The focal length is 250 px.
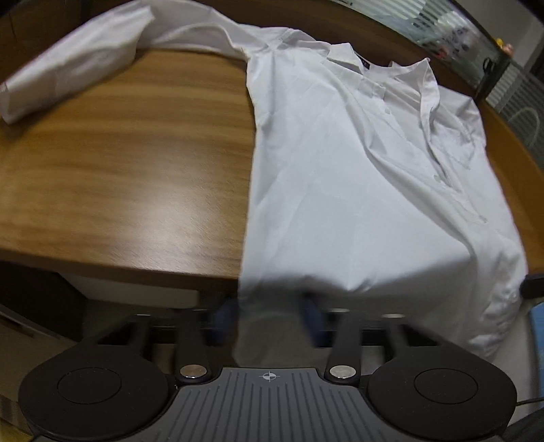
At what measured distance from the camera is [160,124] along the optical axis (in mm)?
181

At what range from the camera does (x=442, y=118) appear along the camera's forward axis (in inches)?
15.59

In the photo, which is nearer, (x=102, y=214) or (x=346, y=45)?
(x=102, y=214)

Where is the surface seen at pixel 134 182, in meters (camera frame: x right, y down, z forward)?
(-0.089, -0.036, 0.148)

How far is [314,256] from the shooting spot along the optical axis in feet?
0.461

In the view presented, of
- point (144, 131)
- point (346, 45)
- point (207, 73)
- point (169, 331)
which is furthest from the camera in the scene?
point (346, 45)

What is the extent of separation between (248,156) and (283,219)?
0.220ft

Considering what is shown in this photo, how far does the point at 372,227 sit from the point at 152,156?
16.3 centimetres

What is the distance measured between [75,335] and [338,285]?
0.813m

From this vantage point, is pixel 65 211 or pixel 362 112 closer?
pixel 65 211

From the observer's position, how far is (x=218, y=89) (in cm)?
23.2

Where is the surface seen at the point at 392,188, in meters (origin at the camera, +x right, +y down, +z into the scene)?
(0.105, -0.042, 0.200)

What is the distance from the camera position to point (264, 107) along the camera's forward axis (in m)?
0.215

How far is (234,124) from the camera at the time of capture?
20.5 cm

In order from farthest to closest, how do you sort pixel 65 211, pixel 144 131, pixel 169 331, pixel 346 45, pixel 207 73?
1. pixel 346 45
2. pixel 207 73
3. pixel 144 131
4. pixel 65 211
5. pixel 169 331

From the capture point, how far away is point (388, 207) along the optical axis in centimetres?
18.2

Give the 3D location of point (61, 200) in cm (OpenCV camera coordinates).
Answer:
(-13.8, -2.4, 12.4)

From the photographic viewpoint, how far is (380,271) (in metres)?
0.145

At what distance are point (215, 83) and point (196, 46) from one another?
12.6 centimetres

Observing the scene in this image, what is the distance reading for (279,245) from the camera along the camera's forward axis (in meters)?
0.141

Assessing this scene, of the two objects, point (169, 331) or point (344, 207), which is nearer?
point (169, 331)

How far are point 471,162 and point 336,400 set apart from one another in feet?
1.729

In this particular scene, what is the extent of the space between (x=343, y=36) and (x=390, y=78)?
0.157 metres
